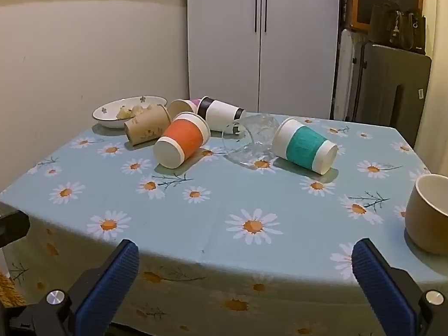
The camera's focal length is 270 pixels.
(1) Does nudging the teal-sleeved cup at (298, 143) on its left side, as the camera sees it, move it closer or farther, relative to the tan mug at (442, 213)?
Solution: Closer.
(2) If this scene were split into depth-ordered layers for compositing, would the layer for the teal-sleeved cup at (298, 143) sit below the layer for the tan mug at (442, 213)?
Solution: Yes.
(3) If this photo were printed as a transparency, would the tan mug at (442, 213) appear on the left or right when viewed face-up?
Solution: Right.
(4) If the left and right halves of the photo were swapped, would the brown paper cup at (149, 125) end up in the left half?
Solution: No.
